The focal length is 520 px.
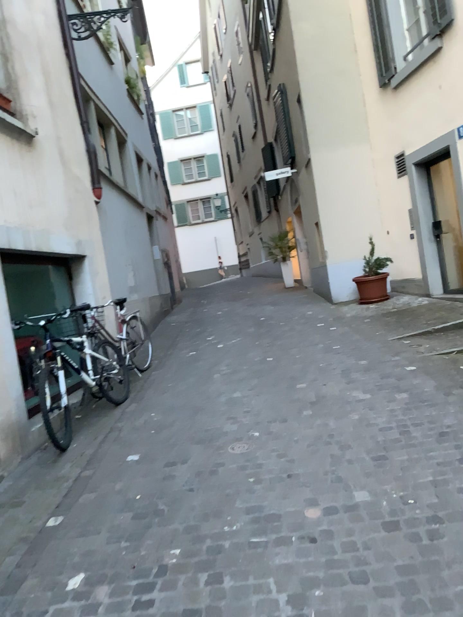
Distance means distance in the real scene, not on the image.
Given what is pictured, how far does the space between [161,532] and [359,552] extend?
0.98m

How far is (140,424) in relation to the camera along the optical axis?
14.1 ft

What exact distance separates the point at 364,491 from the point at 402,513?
0.89 ft

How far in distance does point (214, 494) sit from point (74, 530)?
77 centimetres

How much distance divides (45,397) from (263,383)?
2.02 meters

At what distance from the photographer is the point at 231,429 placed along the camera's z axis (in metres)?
3.87

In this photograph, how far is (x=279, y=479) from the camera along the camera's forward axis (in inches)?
116

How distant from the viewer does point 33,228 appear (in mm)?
4504

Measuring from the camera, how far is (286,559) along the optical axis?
2242 mm

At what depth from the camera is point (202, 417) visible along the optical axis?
424 cm

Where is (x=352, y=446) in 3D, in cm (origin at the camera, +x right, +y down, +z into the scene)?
(77, 91, 326)

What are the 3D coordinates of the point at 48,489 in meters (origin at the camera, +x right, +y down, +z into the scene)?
(-1.16, 1.19, 3.28)

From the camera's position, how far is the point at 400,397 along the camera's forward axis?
3980 millimetres

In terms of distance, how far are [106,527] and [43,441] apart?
59.7 inches

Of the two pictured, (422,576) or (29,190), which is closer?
(422,576)

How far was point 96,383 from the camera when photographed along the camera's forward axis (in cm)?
480

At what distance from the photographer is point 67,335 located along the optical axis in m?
4.30

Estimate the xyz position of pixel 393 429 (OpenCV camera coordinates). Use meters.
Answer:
(1.08, 0.85, 3.42)

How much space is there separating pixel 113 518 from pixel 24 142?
328 centimetres
